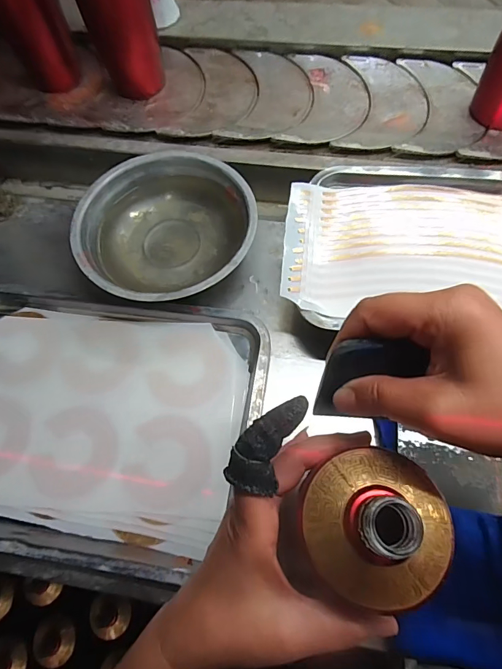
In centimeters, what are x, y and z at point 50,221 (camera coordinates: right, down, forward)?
(-25.9, -14.6, 51.5)

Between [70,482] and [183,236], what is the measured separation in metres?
0.296

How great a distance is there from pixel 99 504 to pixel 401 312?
0.328m

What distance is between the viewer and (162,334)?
1.428 feet

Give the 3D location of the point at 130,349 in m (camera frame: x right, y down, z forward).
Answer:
(-0.129, 0.016, 0.428)

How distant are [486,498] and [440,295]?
0.260m

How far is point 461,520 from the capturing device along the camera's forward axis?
33.1 centimetres

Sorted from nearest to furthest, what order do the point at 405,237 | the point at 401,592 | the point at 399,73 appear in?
the point at 401,592
the point at 405,237
the point at 399,73

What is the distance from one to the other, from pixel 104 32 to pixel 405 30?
41.1cm

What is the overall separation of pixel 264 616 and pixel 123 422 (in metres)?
0.245

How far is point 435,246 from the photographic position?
413 millimetres

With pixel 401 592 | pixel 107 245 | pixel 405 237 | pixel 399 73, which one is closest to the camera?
pixel 401 592

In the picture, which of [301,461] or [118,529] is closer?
[301,461]

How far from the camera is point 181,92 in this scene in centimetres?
55.6

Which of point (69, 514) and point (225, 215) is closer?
point (69, 514)

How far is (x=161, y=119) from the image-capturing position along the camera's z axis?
536mm

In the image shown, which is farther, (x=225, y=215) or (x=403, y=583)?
(x=225, y=215)

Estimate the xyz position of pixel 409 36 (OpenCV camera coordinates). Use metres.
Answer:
(0.223, -0.421, 0.564)

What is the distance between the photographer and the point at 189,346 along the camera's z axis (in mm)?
432

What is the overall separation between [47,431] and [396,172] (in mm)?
462

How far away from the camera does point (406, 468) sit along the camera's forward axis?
21.4 cm

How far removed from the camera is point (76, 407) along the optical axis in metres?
0.410

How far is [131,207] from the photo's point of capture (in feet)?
1.613
